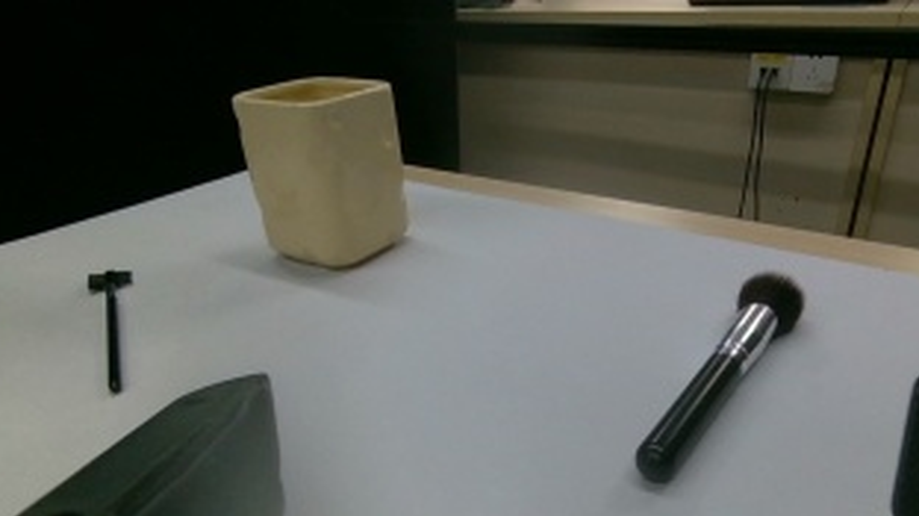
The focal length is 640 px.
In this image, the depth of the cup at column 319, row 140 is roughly 38cm.
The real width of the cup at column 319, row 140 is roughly 10cm.
